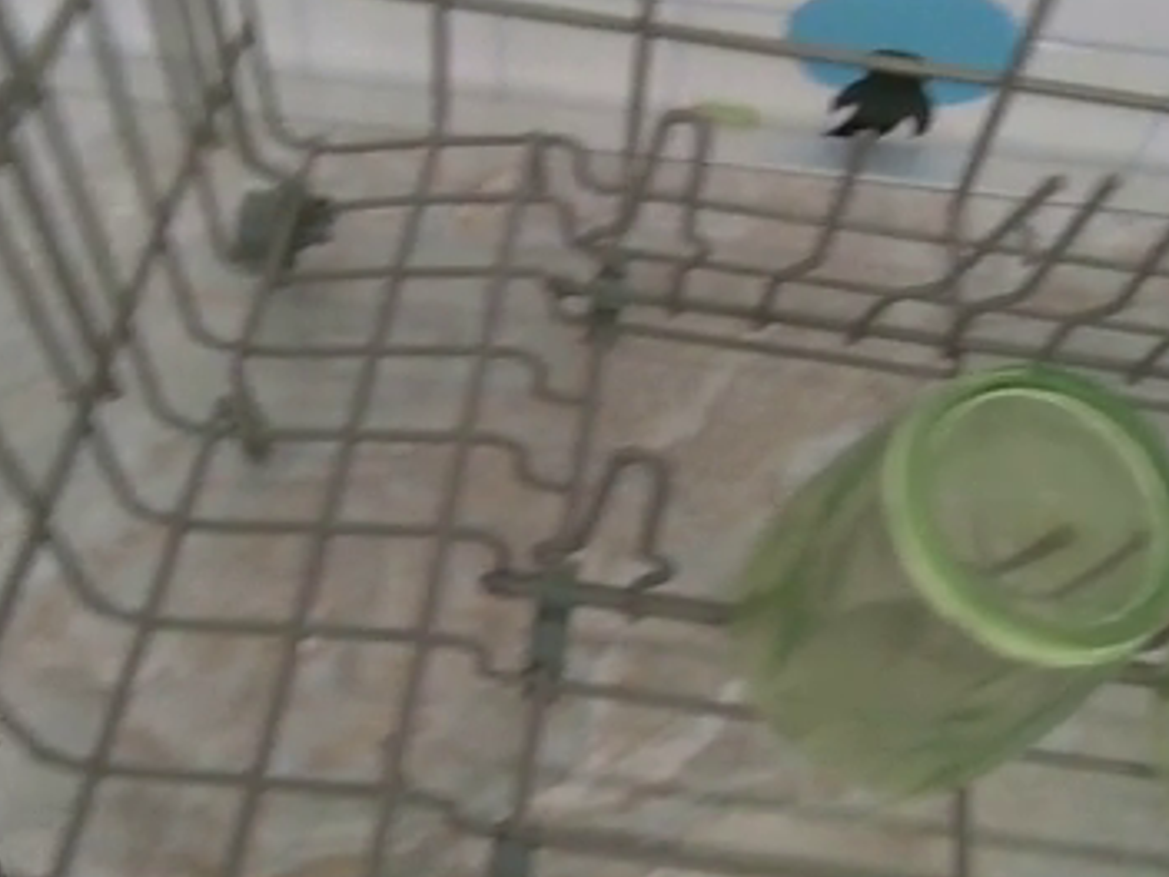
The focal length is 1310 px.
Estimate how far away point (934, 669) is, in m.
0.257
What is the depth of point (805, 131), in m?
0.533
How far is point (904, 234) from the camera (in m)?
0.442
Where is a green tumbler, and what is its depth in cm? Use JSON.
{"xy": [951, 586], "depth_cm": 24.6}
